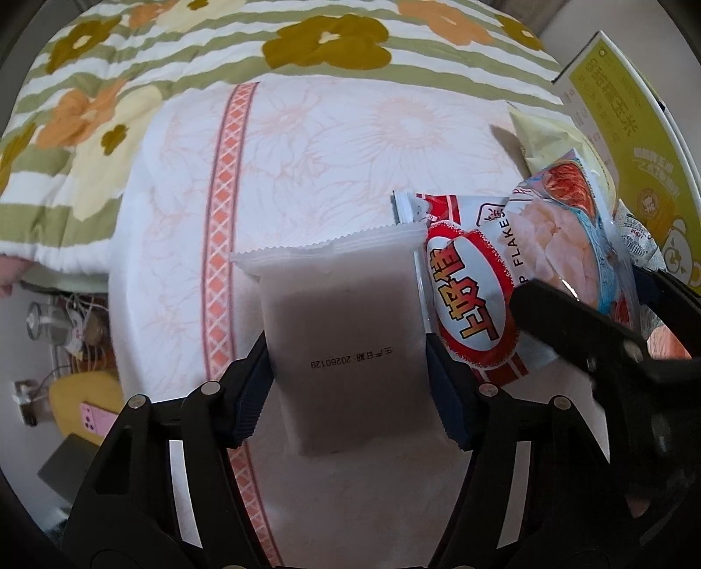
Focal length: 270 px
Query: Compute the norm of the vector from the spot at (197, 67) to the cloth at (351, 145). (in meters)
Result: 0.482
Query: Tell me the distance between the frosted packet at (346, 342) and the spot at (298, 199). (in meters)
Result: 0.080
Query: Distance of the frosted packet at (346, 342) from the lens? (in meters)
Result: 0.096
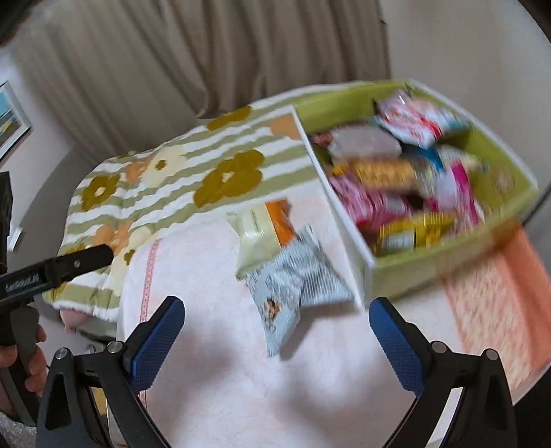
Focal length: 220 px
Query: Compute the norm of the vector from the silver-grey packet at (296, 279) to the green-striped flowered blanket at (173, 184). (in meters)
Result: 0.755
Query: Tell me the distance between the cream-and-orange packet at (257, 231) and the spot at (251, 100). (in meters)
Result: 1.193
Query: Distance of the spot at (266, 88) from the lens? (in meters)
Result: 1.143
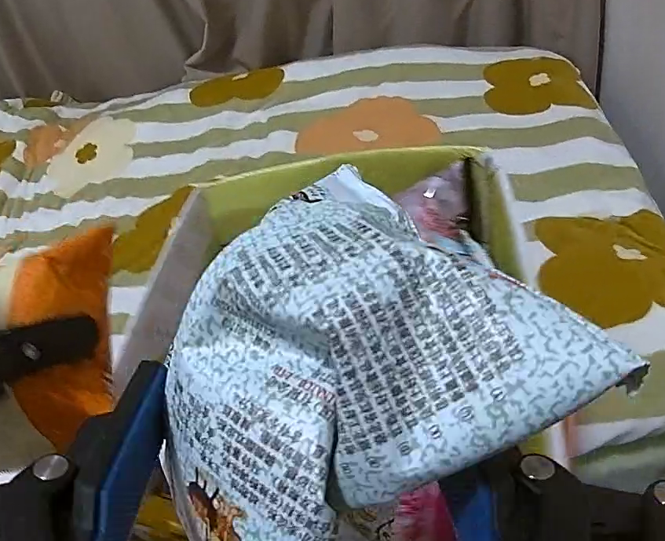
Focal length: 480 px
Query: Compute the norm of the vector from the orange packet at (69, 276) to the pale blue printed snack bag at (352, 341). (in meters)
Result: 0.129
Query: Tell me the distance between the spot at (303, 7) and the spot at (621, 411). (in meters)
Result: 1.229
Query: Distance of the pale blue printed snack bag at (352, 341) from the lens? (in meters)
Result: 0.083
